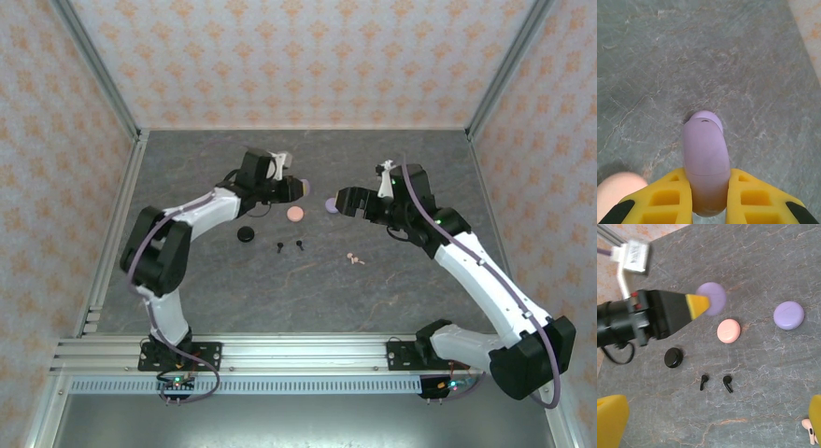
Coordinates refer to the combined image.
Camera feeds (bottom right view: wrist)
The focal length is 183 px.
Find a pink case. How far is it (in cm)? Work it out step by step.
Position in the image: (728, 331)
Endpoints: (728, 318), (728, 343)
Apparent size = 343 - 318 = 25 px
Physical size: about 4.9 cm
Depth = focal length * physical size / apparent size = 183 * 4.9 / 25 = 35.9 cm
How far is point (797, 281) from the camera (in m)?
0.33
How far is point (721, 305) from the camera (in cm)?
27.7
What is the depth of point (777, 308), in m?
0.32
